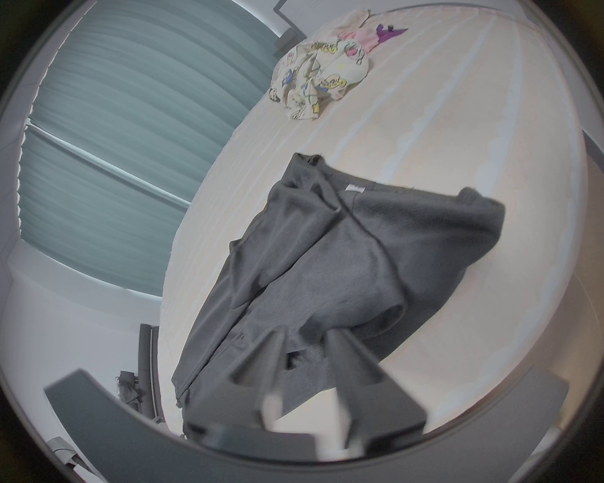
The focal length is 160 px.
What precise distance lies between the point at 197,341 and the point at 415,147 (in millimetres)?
418

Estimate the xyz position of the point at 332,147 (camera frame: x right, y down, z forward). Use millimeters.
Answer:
(39, -120, 189)

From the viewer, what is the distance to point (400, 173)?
119mm

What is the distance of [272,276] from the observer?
15.5 cm

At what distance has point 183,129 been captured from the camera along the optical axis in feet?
3.337

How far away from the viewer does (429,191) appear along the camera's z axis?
0.321ft

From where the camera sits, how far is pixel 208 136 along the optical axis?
1.159 meters

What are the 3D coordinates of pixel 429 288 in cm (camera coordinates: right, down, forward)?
(7.1, 2.6, 7.4)

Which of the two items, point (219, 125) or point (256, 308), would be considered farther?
point (219, 125)

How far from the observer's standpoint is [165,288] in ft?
2.625

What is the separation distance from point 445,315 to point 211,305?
0.965ft

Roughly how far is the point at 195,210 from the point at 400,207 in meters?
0.961

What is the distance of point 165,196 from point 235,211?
1.557 metres

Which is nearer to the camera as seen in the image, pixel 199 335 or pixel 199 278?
pixel 199 335

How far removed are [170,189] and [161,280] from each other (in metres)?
1.307

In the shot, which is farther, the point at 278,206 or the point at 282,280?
the point at 278,206

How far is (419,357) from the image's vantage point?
7.0cm

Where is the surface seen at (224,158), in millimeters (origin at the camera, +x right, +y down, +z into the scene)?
(-409, -438, 753)

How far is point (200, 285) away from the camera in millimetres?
336

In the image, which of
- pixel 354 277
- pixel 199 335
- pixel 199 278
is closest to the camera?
pixel 354 277

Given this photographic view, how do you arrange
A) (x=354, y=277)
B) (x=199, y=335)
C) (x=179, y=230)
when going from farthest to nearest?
(x=179, y=230) > (x=199, y=335) > (x=354, y=277)

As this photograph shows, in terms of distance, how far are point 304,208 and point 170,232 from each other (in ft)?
6.516

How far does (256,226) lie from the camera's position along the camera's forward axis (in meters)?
0.199
